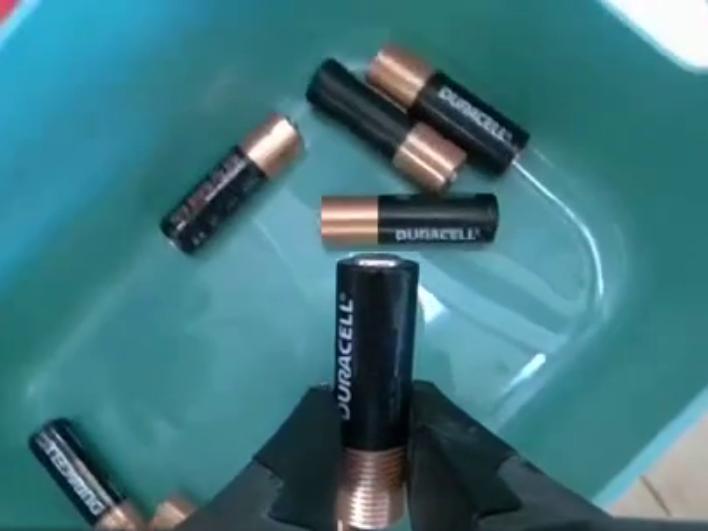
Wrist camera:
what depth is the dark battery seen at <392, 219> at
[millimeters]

I'd say 155 mm.

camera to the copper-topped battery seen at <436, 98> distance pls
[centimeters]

15 cm from the camera.

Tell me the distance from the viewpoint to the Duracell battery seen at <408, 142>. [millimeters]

Approximately 157 mm.

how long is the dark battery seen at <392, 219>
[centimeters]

I'd guess 5 cm.

